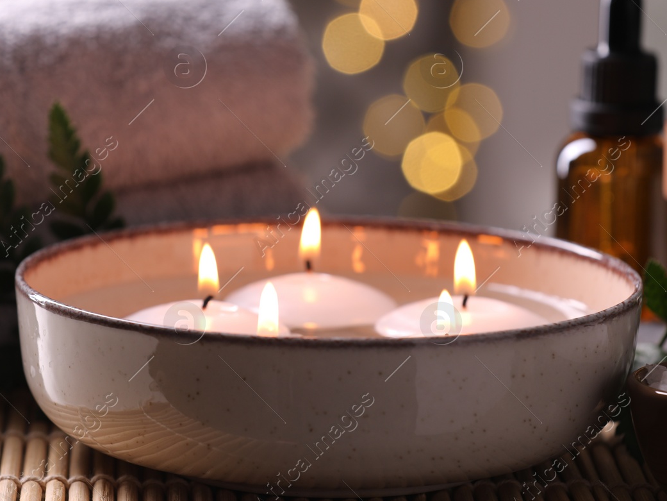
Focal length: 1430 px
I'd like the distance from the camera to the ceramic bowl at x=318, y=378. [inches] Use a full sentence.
In camera coordinates, the ceramic bowl at x=318, y=378 has a depth of 12.8 in.
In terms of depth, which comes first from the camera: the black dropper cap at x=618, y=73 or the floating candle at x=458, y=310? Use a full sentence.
The nearer to the camera, of the black dropper cap at x=618, y=73 and the floating candle at x=458, y=310, is the floating candle.
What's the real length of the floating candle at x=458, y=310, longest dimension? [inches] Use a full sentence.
Measured along its longest side, the floating candle at x=458, y=310 is about 1.7 in.
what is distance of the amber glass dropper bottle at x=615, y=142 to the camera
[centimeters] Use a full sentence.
Along the camera's viewing axis, the amber glass dropper bottle at x=615, y=142 is 48.3 cm out.
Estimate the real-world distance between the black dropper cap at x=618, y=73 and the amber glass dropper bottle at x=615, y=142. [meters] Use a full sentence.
In the real scene, the black dropper cap at x=618, y=73 and the amber glass dropper bottle at x=615, y=142 are separated by 0.029 m, point to point.
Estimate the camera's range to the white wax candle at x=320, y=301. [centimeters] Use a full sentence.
The white wax candle at x=320, y=301 sits 38.3 cm from the camera.
